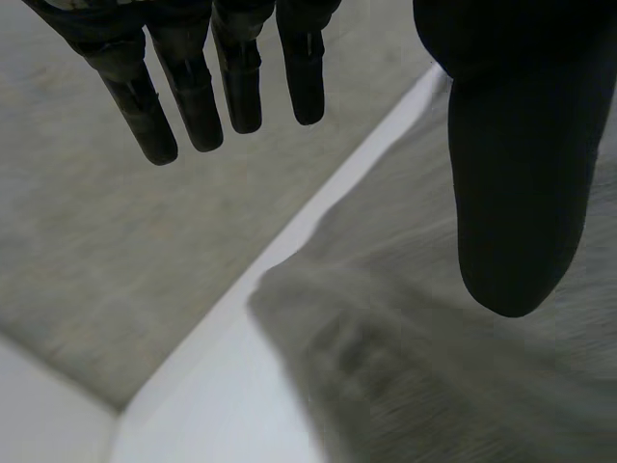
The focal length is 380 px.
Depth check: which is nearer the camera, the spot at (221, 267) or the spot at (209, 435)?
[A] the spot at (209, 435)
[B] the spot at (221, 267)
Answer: A
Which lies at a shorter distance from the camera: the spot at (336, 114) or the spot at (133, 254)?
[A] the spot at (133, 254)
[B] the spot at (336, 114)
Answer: A
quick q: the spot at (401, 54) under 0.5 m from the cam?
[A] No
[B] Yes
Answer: A
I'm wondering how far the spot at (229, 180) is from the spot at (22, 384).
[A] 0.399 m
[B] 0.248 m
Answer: A
